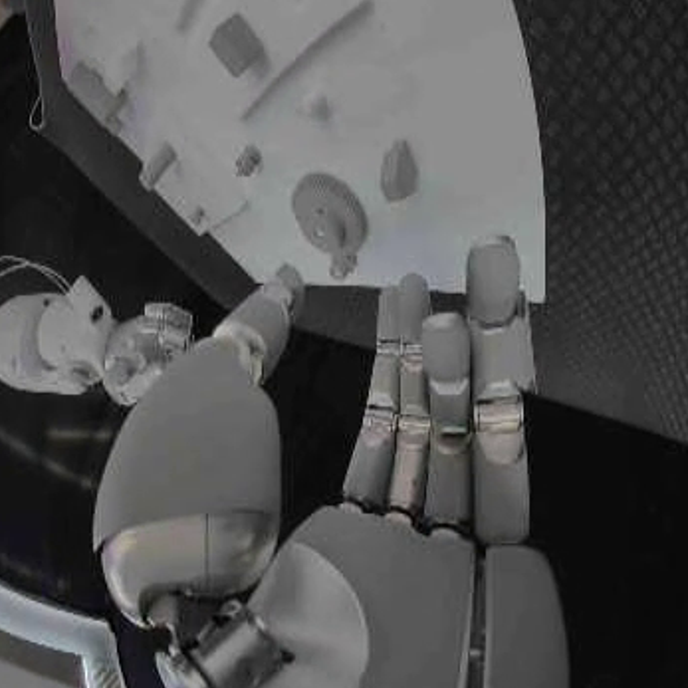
Checking: how far is the spot at <129, 153> from the gear @ <326, 209>, in centimetres?
The estimated distance from the gear @ <326, 209> to the spot at <129, 153> is 32.1 cm.

How far into the scene is the gear @ <326, 209>, counting from the camera, in centimetres?
The picture puts the gear @ <326, 209> at a depth of 17.5 cm.

Say which is nearer to the lens: the spot at <451, 161> or the spot at <288, 193>.
Out of the spot at <451, 161> and the spot at <288, 193>, closest to the camera is the spot at <451, 161>.

The spot at <129, 153> is how far from the camera, in centimetres?
The z-distance from the camera to the spot at <129, 153> is 25.9 cm.

Compare the depth of the spot at <393, 78> and the spot at <347, 171>. Which is farther?
Given the spot at <393, 78> and the spot at <347, 171>, the farther one from the lens is the spot at <347, 171>.

Quick one: depth of the spot at <363, 244>, in centimetres?
The z-distance from the camera to the spot at <363, 244> is 20.9 cm.

how far is it the spot at <288, 193> to the spot at <326, 326>
Report lengths in centimetres.
The distance of the spot at <288, 193> from the spot at <326, 326> is about 20.7 cm.

Quick one: depth of the spot at <326, 326>, in centimetres?
From where the picture was taken, the spot at <326, 326> is about 39.2 cm away.

